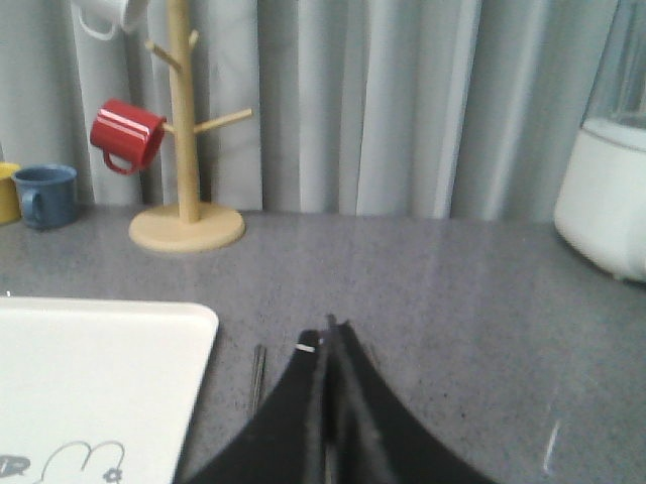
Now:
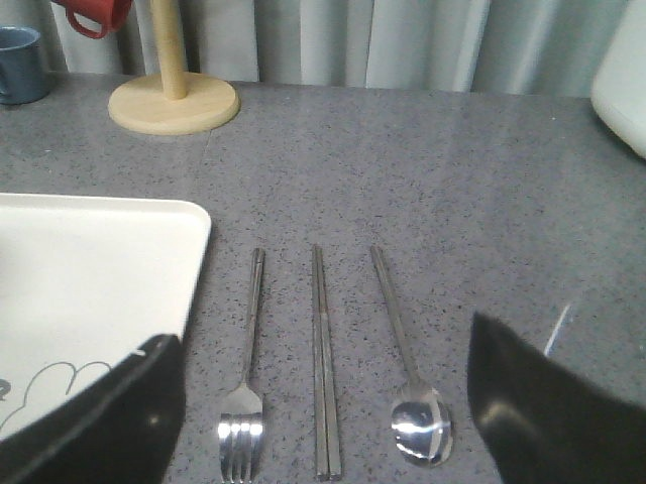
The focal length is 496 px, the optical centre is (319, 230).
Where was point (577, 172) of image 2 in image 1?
[547, 283]
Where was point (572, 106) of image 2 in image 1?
[539, 229]
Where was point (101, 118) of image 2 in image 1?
[122, 239]
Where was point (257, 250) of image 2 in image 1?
[259, 346]
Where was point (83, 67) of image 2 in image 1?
[108, 198]
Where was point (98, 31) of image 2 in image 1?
[128, 169]
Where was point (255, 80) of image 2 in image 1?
[260, 208]
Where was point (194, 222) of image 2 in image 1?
[202, 322]
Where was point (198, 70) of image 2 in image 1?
[209, 201]
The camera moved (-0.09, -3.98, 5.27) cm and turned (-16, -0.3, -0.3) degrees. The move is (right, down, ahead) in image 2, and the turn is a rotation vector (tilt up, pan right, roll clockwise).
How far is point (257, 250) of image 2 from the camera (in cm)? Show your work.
In image 1: (259, 346)
Lens distortion: small
With the camera's turn undone = (259, 346) rotated by (16, 0.3, 0.3) degrees = (263, 205)
Disparity in y = 205 - 250 = -45 px
Pixels from centre = 205 - 230 = -25 px
Depth = (focal length * move down - pixels from centre * move ahead) / disparity = (496 * (-3.98) - (-25) * 5.27) / (-45) = (-1974.08 - (-131.75)) / (-45) = -1842.33 / (-45) = 40.9 cm
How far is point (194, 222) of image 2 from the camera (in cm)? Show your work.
In image 1: (202, 322)
Lens distortion: small
With the camera's turn undone = (202, 322) rotated by (16, 0.3, 0.3) degrees = (206, 182)
Disparity in y = 182 - 222 = -40 px
Pixels from centre = 182 - 230 = -48 px
Depth = (focal length * move down - pixels from centre * move ahead) / disparity = (496 * (-3.98) - (-48) * 5.27) / (-40) = (-1974.08 - (-252.96)) / (-40) = -1721.12 / (-40) = 43.0 cm
